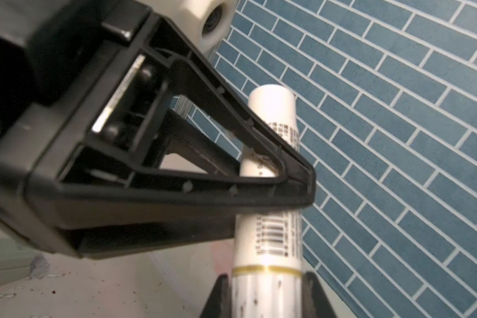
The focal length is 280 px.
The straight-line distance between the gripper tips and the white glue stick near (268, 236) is 1.8 centimeters.
